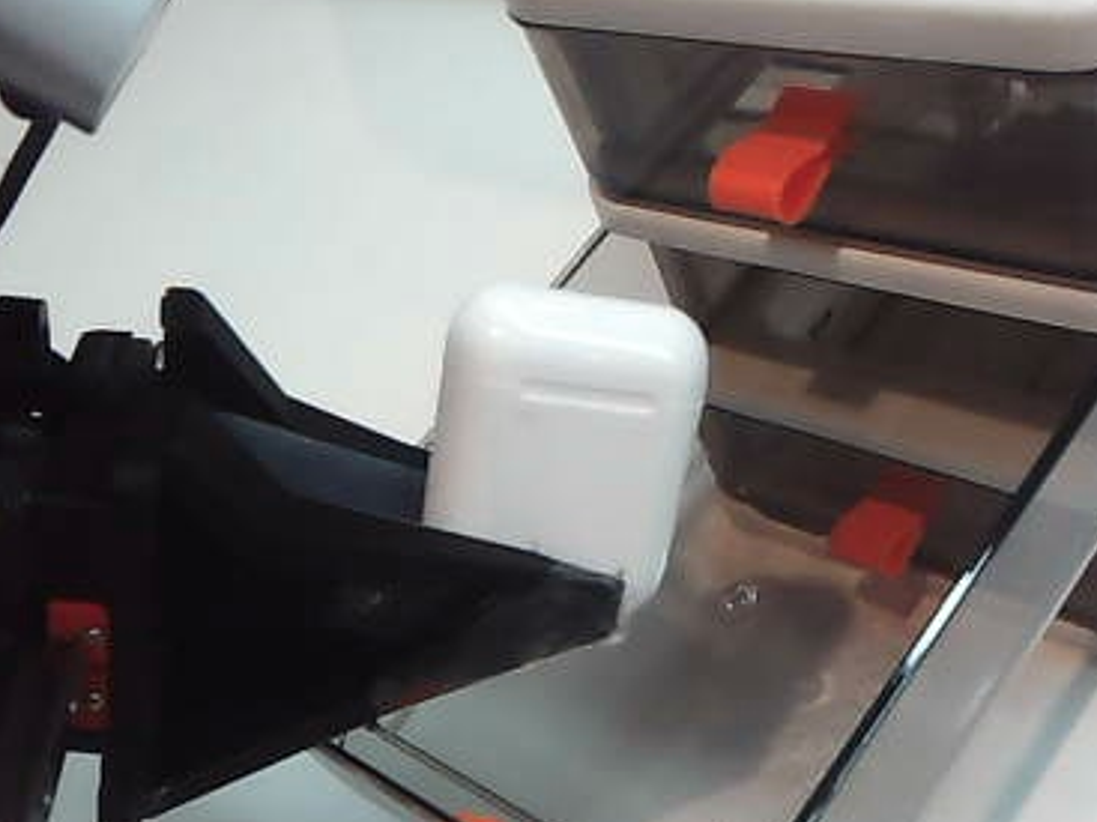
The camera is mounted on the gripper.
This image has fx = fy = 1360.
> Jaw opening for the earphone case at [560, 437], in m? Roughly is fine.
0.04 m
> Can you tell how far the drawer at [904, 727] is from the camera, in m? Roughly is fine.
0.20 m
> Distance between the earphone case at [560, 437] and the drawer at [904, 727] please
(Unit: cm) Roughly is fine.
7 cm
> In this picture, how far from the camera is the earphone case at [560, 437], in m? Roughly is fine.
0.21 m
